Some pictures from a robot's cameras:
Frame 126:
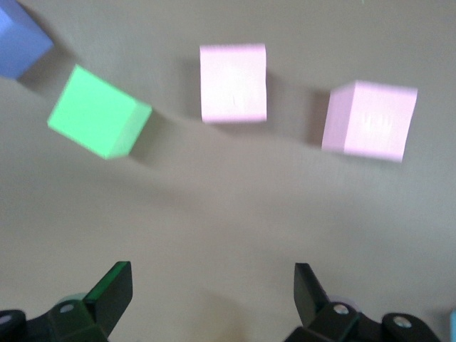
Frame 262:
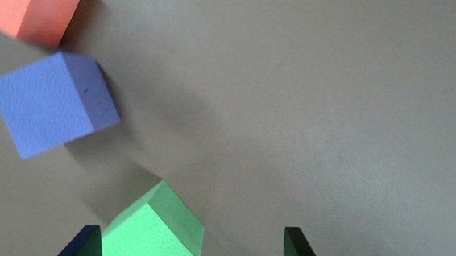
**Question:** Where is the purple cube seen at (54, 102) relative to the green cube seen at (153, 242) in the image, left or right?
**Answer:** Left

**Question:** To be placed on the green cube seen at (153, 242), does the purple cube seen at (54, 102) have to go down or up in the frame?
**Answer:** Down

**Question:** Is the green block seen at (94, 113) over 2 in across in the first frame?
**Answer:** Yes

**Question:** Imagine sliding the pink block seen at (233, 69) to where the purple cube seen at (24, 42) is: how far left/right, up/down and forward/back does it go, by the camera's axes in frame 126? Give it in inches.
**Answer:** 8.0 in to the left; 1.4 in up; 0.9 in forward

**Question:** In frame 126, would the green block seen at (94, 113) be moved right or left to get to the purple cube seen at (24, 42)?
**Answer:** Left

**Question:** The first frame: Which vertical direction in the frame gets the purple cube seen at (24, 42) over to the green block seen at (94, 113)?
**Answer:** Down

